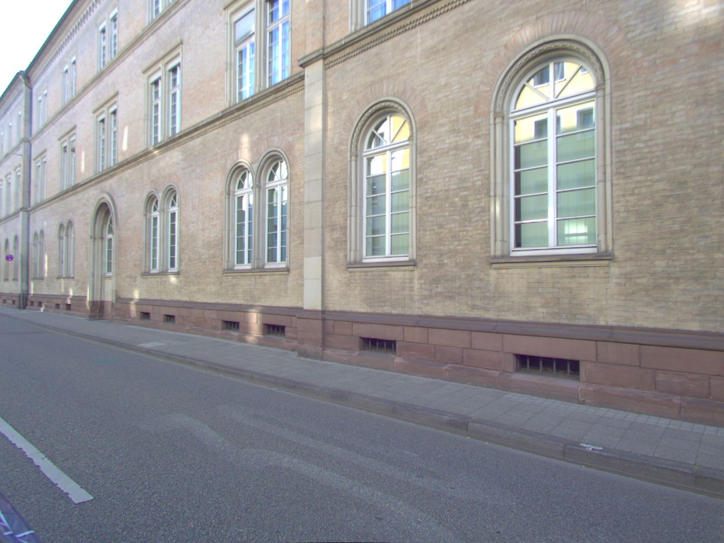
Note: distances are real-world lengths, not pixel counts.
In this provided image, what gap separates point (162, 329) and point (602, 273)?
41.3ft

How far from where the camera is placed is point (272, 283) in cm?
1047

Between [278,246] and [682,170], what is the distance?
787 cm

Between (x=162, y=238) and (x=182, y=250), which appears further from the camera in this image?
(x=162, y=238)

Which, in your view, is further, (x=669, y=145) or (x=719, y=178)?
(x=669, y=145)

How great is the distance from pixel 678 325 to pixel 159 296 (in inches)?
543

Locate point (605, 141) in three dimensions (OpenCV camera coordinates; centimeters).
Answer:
(296, -153, 559)

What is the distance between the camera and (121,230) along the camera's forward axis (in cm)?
1687

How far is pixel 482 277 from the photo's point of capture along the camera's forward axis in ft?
21.8

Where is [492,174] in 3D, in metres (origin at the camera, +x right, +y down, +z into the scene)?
(1.88, -1.35, 6.56)

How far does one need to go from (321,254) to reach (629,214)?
5.22 metres

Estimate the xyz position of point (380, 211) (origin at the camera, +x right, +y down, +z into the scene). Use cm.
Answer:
(35, -115, 889)

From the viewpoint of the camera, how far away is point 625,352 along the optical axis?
5.35m

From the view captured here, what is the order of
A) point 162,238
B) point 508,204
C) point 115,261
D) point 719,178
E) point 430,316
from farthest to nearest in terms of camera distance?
1. point 115,261
2. point 162,238
3. point 430,316
4. point 508,204
5. point 719,178

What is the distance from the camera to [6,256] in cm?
3036

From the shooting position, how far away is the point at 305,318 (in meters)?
8.93

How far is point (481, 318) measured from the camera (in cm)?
659

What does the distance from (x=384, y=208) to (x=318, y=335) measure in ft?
8.97

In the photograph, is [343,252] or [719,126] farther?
[343,252]

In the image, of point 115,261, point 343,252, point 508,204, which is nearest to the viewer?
point 508,204

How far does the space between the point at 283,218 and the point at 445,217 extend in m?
4.97

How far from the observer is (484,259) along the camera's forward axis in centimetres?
663

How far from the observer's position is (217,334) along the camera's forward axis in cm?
1178
